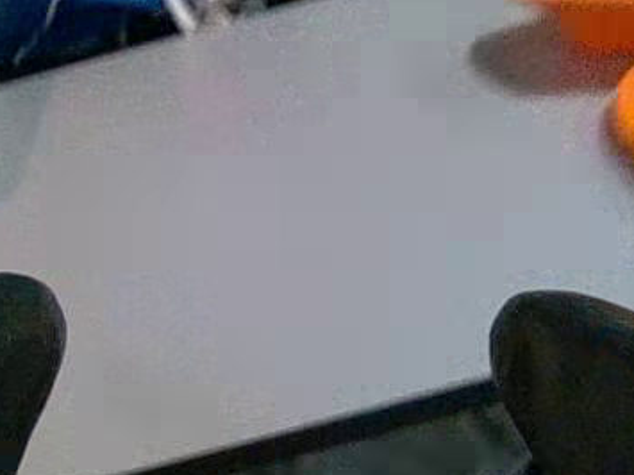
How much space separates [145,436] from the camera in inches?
11.12

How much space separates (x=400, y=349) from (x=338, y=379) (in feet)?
0.097

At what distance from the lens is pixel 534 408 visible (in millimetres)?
97

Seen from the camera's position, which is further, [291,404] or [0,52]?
[0,52]

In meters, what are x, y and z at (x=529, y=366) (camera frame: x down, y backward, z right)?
(0.017, -0.098, 0.027)

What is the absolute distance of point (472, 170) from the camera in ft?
1.392

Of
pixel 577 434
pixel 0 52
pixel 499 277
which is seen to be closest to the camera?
pixel 577 434

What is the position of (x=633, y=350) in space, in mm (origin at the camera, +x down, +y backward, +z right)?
(12, -79, 32)

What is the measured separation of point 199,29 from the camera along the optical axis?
877 millimetres

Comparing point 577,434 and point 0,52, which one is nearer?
point 577,434

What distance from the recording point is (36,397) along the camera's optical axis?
0.294ft

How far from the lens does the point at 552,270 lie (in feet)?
1.091

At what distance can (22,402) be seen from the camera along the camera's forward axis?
0.274 feet

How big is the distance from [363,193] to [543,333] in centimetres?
33.2

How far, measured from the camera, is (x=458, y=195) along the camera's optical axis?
0.403 m

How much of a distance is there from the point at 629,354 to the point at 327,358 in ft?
0.761

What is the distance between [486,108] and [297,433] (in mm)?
295

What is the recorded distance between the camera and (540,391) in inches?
3.78

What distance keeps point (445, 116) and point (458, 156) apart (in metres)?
0.062

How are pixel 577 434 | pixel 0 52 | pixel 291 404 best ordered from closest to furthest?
pixel 577 434 → pixel 291 404 → pixel 0 52

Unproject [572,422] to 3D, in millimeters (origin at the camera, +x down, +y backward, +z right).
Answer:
(21, -88, 29)

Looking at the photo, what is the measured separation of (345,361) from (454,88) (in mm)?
295
